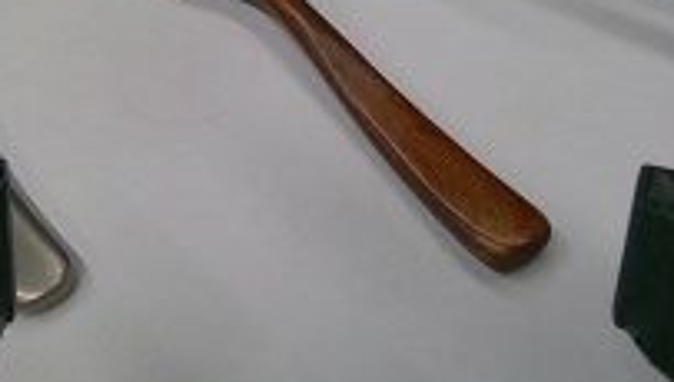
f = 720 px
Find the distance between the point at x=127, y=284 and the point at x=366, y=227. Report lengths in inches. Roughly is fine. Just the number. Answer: 2
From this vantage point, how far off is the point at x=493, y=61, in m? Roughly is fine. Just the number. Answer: 0.18
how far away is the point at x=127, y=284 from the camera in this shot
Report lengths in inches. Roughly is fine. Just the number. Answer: 6
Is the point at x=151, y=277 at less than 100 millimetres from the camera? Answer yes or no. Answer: No
